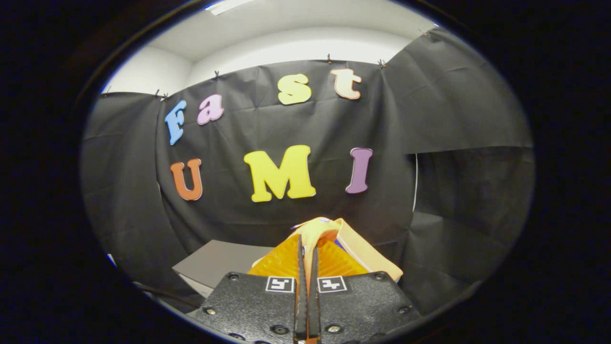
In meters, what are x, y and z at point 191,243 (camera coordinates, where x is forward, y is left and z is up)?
(0.743, 0.811, -0.514)

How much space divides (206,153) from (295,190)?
50.4cm

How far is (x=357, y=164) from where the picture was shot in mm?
722

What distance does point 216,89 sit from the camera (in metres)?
0.603

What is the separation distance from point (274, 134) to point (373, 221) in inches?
28.30

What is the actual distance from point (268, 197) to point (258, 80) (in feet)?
2.241

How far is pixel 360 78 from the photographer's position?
64.1 centimetres

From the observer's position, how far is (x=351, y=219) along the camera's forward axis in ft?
2.525

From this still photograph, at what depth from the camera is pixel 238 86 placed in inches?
24.05

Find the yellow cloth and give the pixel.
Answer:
(351,246)

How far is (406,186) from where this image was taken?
76.2cm

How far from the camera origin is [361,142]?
2.294ft

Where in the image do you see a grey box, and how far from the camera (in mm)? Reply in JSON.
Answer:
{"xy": [217, 265], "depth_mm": 355}

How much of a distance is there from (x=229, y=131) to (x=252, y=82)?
31.5 centimetres

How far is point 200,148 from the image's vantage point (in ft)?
2.153

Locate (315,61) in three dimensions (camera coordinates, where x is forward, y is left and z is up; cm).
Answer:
(61.5, -3.2, 72.5)
